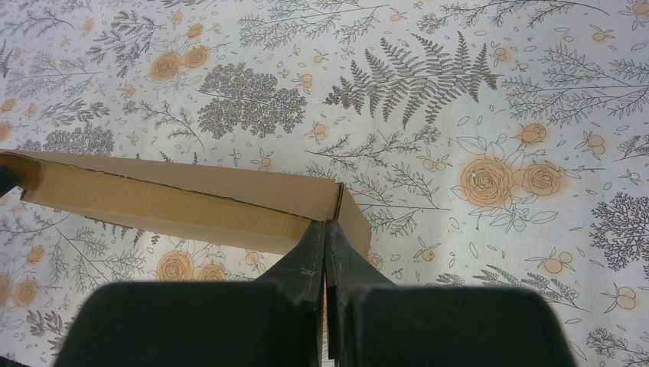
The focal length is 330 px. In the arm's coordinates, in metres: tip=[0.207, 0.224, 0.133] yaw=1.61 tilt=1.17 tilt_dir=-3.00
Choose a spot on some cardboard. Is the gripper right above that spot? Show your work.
Cardboard: at (249, 209)
Going straight down, the gripper lands at: (364, 253)
Offset right in the picture ~ -0.038 m
Offset up in the picture ~ 0.010 m
Picture right, in the arm's axes = (cos(yaw), sin(yaw)) = (cos(1.61), sin(1.61)) = (-0.039, 0.999)
Picture up, in the arm's axes = (-sin(yaw), cos(yaw)) = (-0.999, -0.039)
Move = offset right * picture right + offset up * picture up = -0.038 * (-0.039, 0.999) + 0.010 * (-0.999, -0.039) = (-0.009, -0.038) m
New position = tip + move = (0.207, 0.224) + (-0.009, -0.038) = (0.198, 0.186) m
Length of the move = sqrt((-0.009)**2 + (-0.038)**2) = 0.039 m
Lined up (within 0.02 m)? 0.039 >= 0.02, so no
